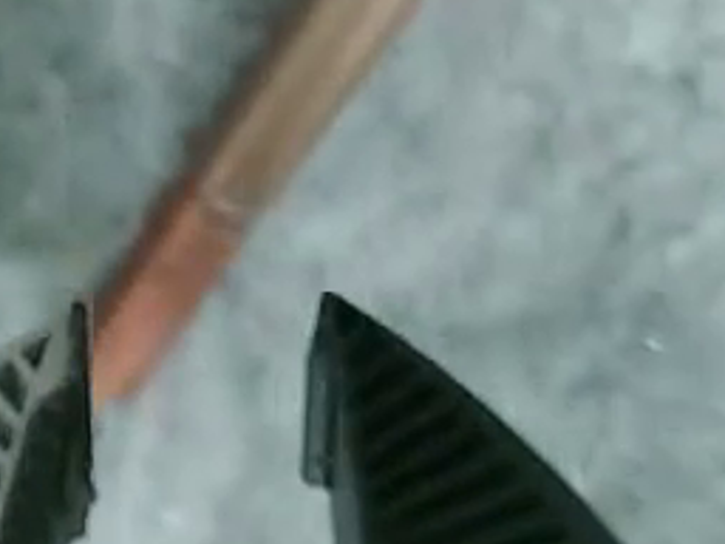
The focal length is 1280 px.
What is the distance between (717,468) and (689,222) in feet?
0.12

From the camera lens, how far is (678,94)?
137 mm

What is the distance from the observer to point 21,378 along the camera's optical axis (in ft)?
0.38

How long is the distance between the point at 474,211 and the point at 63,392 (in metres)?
0.05

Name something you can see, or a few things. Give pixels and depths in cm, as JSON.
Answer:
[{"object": "bolt", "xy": [315, 75], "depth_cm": 11.8}]

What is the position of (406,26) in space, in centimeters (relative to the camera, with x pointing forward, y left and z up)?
(12.8, -0.4, 2.4)

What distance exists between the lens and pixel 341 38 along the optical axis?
11.6 centimetres

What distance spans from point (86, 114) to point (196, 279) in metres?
0.02

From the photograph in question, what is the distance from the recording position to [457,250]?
14.3 centimetres

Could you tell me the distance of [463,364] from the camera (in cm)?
15.1

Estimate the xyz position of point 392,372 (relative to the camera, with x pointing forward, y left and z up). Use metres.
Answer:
(0.118, -0.003, -0.009)

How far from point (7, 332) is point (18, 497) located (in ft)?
0.14

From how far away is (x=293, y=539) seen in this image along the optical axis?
161mm

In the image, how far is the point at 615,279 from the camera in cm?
14.8

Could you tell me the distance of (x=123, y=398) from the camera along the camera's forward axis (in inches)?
5.48
